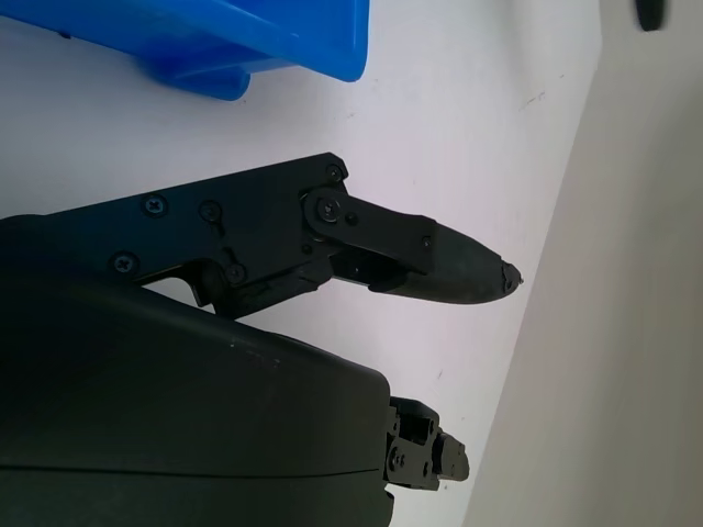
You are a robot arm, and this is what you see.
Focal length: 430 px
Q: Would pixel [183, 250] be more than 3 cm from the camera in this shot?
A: yes
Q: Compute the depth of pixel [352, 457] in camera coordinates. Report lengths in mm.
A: approx. 86 mm
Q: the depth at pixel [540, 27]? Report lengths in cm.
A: approx. 53.1 cm
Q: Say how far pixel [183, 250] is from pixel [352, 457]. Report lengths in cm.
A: approx. 5.1 cm
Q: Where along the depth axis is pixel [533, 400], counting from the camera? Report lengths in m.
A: approx. 0.631 m
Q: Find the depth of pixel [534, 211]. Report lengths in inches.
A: approx. 23.2 in
